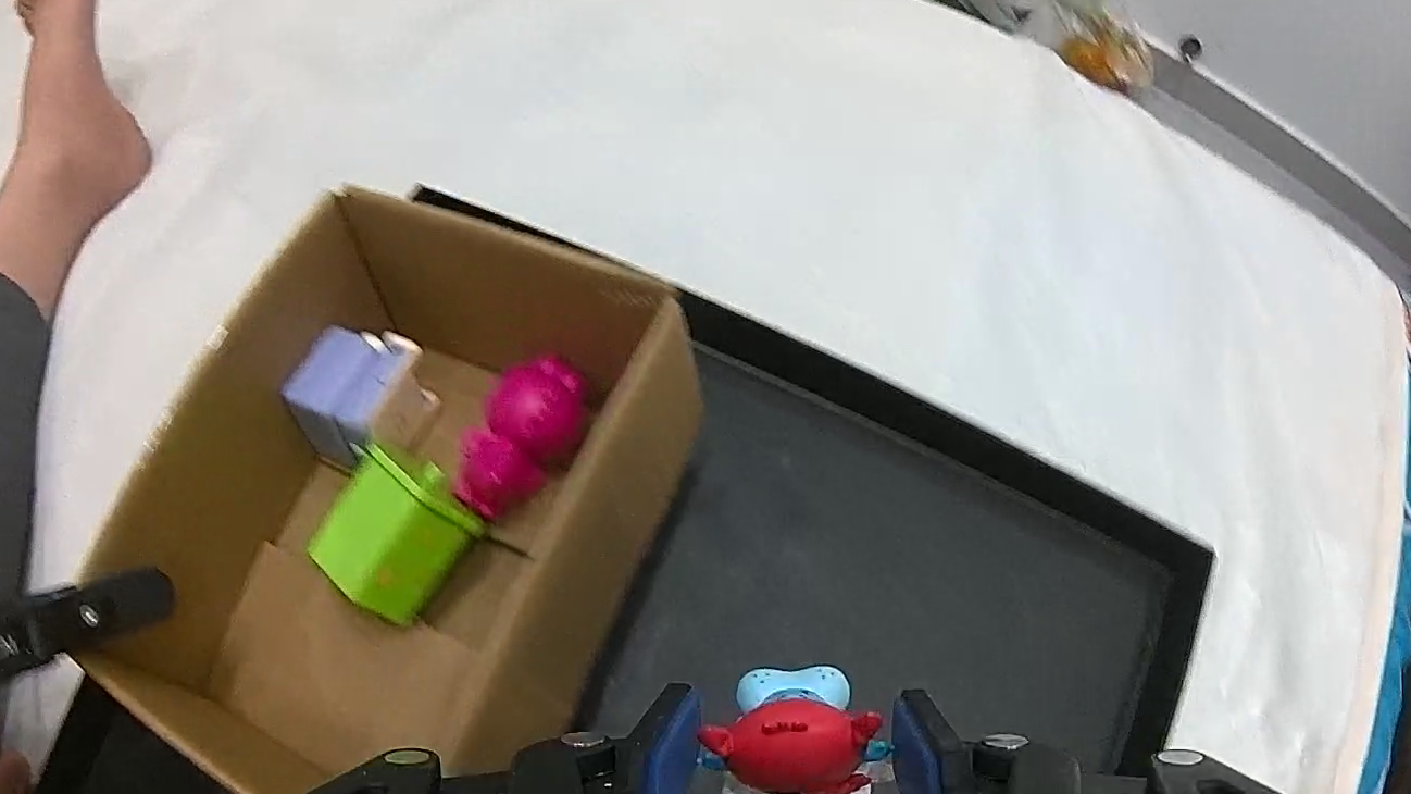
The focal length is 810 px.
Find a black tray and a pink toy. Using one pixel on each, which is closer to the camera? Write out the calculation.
Black tray: pixel (841, 521), depth ~ 34.1 cm
Pink toy: pixel (534, 413), depth ~ 28.7 cm
Depths: 28.7 < 34.1
Answer: pink toy
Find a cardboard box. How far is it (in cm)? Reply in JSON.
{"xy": [269, 678], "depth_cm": 27.0}
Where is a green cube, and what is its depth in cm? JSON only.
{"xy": [389, 541], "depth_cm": 25.7}
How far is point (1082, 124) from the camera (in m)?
0.480
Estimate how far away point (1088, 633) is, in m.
0.341
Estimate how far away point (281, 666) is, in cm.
27.2
